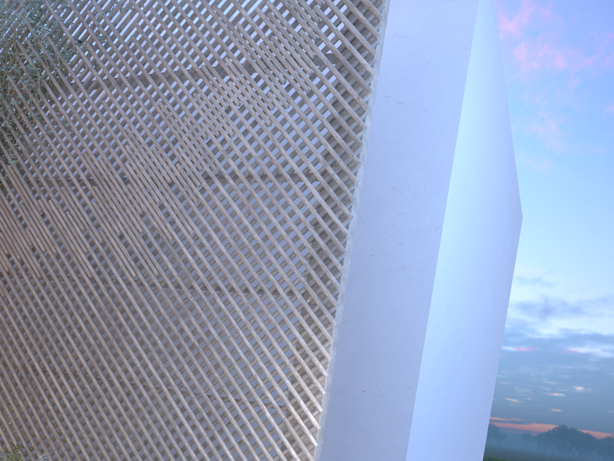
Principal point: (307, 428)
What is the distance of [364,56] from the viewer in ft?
10.4

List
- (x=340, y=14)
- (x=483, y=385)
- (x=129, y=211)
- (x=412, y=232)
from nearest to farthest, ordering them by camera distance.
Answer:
(x=340, y=14) → (x=129, y=211) → (x=412, y=232) → (x=483, y=385)

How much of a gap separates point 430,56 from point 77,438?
4125 mm

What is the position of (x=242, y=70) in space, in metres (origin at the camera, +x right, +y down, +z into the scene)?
(-0.44, -2.46, 3.39)

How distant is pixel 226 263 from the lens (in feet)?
11.4

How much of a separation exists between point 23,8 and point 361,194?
10.0 ft

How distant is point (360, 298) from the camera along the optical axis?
13.6 feet

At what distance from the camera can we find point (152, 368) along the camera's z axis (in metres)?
3.61

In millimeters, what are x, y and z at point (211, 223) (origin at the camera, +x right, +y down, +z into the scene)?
(-684, -1468, 3529)

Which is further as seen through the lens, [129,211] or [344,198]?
[129,211]

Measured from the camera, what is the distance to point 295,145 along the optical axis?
3.24 meters

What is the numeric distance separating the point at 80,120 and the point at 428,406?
3641mm

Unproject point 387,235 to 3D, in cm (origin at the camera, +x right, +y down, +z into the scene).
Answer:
(66, -159, 405)

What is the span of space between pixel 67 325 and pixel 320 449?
13.1 feet

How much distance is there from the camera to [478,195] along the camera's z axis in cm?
483

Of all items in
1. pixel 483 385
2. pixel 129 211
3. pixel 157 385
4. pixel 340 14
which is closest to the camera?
pixel 340 14

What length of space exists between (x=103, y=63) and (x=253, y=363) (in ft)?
8.91

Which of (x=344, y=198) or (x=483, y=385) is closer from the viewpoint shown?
(x=344, y=198)

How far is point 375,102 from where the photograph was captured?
13.6 feet

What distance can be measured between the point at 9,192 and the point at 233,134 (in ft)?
6.90

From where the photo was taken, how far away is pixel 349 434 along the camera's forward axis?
4141 millimetres

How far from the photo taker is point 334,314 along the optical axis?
3.23 meters
